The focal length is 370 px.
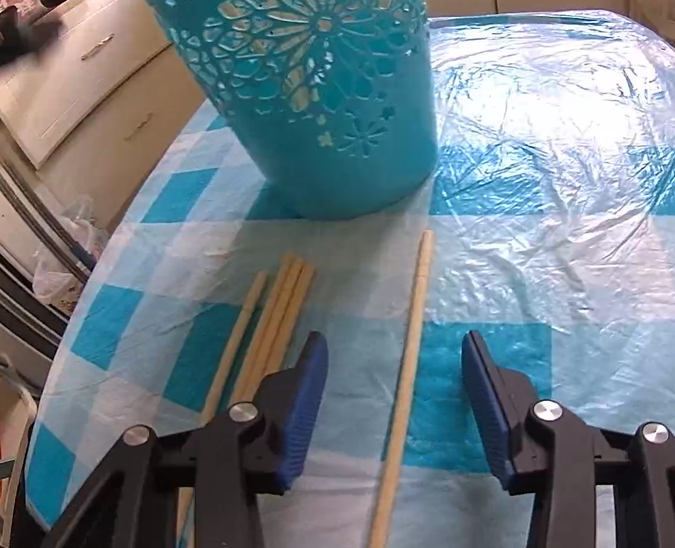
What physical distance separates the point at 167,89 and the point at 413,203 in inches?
52.69

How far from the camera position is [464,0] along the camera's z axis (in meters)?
0.735

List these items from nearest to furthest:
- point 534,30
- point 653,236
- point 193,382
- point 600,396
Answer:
1. point 600,396
2. point 653,236
3. point 193,382
4. point 534,30

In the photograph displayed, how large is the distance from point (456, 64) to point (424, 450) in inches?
10.79

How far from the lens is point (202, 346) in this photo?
0.560 feet

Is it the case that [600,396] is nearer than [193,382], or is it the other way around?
[600,396]

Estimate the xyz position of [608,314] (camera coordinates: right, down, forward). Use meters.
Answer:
(0.099, 0.017, 0.110)

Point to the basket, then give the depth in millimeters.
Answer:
(304, 47), 112 millimeters

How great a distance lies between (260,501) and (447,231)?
0.138 meters

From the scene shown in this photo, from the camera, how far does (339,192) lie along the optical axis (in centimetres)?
17.3

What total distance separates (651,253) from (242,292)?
7.56 inches

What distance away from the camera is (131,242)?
0.252 metres

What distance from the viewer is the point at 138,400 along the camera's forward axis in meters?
0.163

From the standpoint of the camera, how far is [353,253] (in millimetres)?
173

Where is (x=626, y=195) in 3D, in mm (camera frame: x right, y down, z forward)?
(136, -36, 134)

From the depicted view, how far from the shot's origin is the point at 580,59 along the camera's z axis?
209mm

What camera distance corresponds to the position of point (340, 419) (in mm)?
127

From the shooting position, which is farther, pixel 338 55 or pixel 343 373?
pixel 343 373
